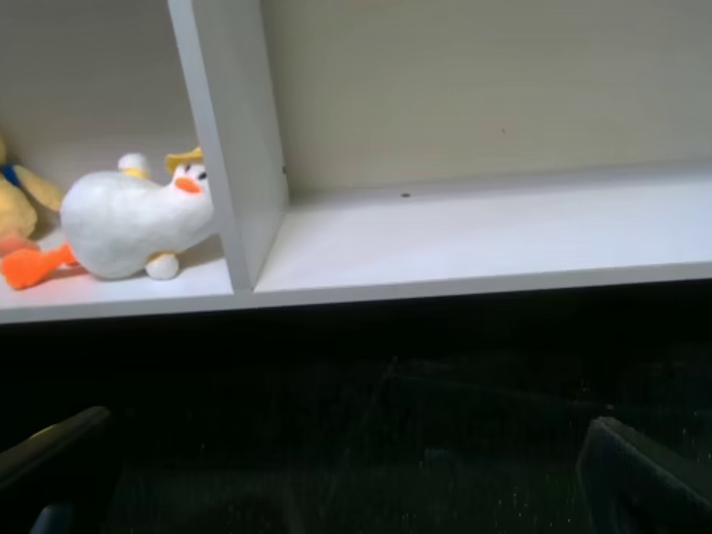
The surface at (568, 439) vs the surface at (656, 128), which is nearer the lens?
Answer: surface at (568, 439)
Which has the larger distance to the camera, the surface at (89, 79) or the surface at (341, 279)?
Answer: surface at (89, 79)
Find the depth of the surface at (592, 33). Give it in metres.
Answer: 0.418
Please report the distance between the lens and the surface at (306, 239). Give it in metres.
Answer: 0.388
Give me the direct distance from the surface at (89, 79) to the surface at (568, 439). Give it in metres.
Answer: 0.474
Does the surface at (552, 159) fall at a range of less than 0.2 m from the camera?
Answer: no
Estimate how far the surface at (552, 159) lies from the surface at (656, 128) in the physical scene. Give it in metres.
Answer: 0.095
